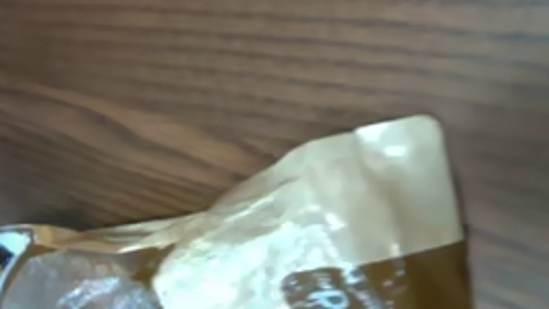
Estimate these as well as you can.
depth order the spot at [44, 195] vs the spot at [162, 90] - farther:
the spot at [44, 195]
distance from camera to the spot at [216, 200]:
27.1 centimetres
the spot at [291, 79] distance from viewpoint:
24.2 centimetres
